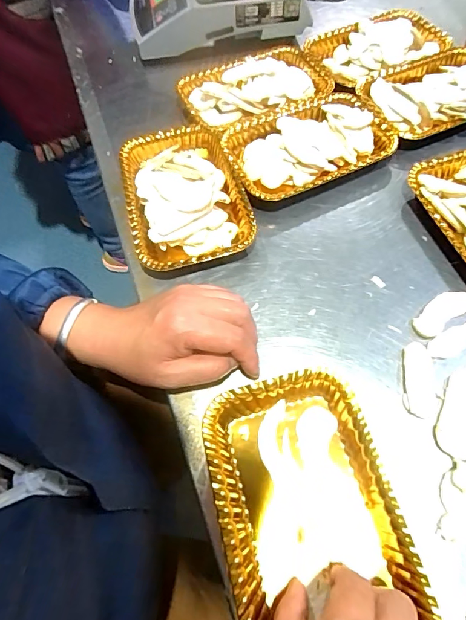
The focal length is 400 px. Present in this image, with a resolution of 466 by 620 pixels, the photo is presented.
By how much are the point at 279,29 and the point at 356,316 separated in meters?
0.434

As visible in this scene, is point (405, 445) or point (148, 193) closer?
point (405, 445)

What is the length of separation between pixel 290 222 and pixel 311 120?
153 mm

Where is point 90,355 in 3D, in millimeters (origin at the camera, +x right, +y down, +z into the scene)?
(-113, 33, 332)

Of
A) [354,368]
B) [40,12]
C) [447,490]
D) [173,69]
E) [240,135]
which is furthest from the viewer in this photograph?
[40,12]

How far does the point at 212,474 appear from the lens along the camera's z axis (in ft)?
1.003

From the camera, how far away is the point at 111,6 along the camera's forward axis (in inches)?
24.41

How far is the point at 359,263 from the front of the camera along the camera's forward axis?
0.394 m

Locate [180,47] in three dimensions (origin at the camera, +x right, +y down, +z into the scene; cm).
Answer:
(-7.0, -36.2, 51.6)

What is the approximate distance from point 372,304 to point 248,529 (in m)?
0.216

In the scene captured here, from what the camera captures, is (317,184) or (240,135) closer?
(317,184)

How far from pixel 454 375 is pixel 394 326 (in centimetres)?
6.2

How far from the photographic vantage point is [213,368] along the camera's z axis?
32.1 centimetres

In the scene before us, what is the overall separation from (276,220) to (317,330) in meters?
0.131

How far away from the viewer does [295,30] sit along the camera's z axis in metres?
0.531

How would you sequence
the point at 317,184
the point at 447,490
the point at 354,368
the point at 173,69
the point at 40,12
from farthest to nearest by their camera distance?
the point at 40,12, the point at 173,69, the point at 317,184, the point at 354,368, the point at 447,490

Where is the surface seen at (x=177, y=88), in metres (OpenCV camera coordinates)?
(-0.069, -0.287, 0.489)

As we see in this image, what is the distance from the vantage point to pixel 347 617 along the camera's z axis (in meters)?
0.219

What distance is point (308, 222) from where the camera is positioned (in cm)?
41.5

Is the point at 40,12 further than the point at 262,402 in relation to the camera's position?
Yes

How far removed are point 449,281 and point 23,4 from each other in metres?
0.768

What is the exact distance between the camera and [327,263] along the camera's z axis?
0.395 meters

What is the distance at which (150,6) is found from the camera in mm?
525
